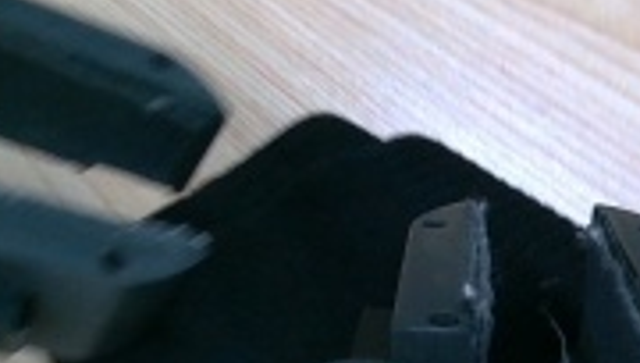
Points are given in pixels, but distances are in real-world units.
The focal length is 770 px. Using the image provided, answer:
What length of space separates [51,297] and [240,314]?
0.038 m

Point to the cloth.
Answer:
(307,229)

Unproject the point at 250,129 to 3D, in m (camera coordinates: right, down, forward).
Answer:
(-0.015, -0.012, 0.189)

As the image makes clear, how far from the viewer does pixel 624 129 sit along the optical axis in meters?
0.170

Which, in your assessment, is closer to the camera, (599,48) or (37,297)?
(37,297)

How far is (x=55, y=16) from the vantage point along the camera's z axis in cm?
11.4

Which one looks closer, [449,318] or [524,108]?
[449,318]

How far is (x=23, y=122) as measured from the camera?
0.124 metres

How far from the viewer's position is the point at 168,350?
0.477 ft

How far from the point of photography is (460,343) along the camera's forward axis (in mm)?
70

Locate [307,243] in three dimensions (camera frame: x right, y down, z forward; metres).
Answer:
(-0.002, 0.011, 0.138)

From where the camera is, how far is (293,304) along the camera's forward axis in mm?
133

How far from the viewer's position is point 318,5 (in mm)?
207

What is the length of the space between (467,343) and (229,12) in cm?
15.6

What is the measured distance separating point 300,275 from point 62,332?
0.039 metres

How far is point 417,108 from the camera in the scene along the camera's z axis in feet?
0.604

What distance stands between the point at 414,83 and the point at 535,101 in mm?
30
